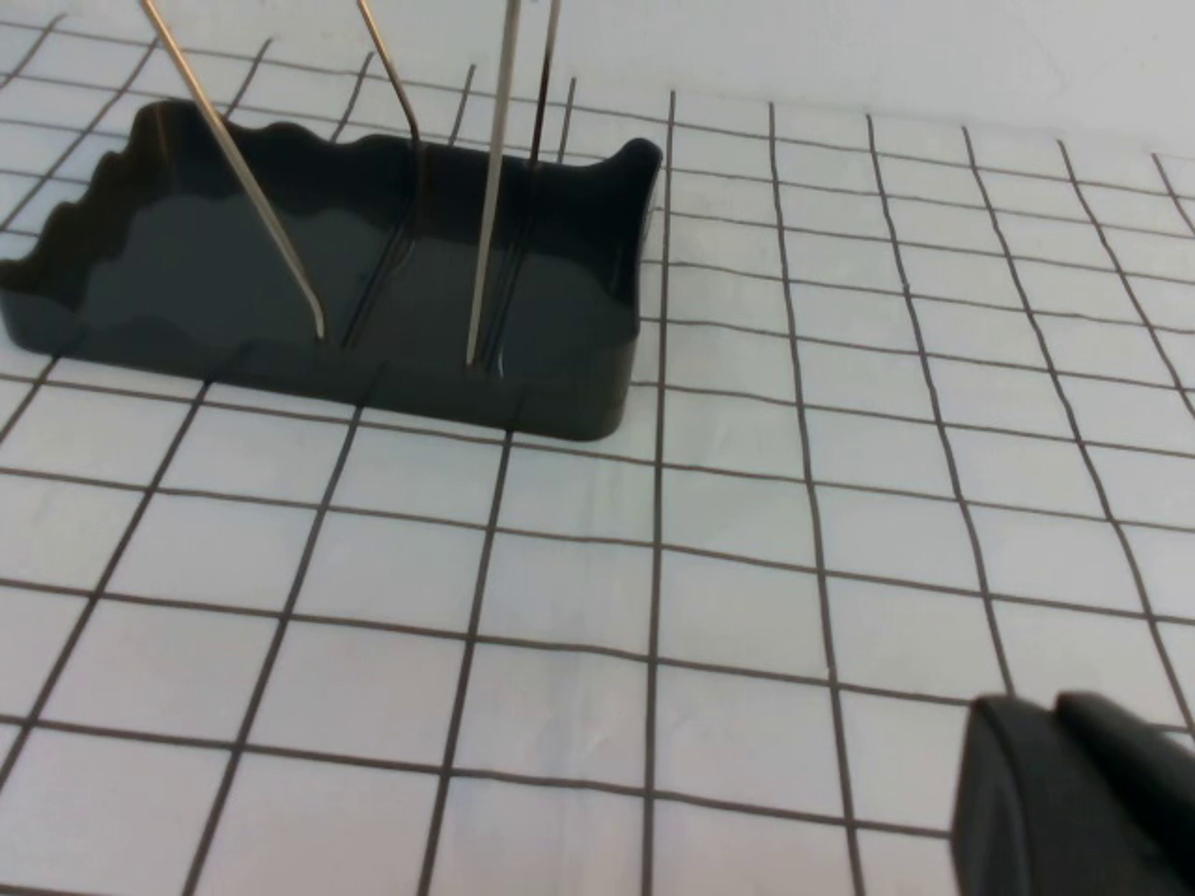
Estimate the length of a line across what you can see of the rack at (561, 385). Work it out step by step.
Real span ≈ 20.6 cm
Edges: (48, 217), (637, 293)
Apparent span = √((637 - 48)² + (293 - 217)²) = 594 px
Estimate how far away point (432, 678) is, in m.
0.293
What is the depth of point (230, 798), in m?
0.264
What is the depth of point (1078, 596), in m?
0.345
